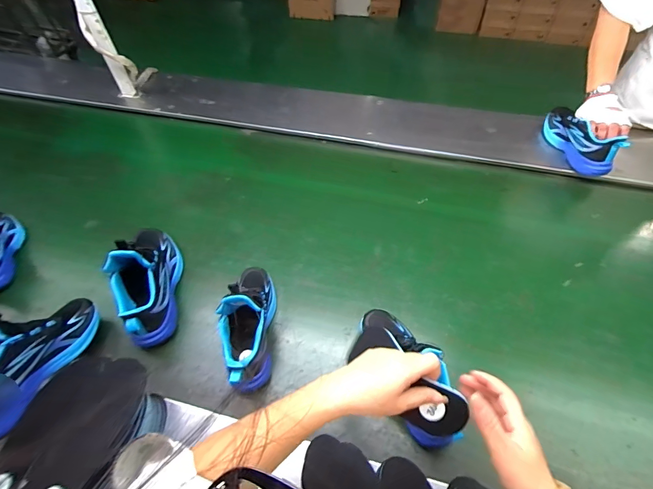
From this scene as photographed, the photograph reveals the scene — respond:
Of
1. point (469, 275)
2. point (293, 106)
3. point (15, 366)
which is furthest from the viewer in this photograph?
point (293, 106)

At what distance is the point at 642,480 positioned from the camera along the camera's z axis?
585 millimetres

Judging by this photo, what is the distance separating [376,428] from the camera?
0.63 metres

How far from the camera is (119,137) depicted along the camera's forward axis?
1145 mm

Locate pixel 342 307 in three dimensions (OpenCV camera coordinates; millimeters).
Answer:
(34, 131, 765)

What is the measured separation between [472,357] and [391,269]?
9.47 inches

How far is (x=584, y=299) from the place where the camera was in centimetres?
76.2

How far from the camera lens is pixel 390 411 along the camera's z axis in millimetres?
371

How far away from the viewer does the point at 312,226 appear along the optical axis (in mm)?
878

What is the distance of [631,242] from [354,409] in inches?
34.11

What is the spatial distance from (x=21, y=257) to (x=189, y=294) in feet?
1.18

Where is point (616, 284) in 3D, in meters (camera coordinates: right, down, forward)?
(0.623, 0.085, 0.786)

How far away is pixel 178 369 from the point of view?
687 millimetres

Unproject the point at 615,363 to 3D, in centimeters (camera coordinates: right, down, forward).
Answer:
(53.7, 22.1, 68.0)

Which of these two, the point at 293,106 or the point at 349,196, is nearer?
the point at 349,196

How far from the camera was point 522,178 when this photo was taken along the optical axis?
905mm

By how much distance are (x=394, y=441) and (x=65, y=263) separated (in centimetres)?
78.6

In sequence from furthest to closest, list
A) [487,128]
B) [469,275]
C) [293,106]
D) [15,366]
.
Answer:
[293,106] > [487,128] > [469,275] > [15,366]

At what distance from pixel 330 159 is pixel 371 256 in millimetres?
347

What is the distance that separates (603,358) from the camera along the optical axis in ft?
2.25

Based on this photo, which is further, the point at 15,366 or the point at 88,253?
the point at 88,253

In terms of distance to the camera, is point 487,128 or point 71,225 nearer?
point 71,225

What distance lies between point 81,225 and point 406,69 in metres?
2.15
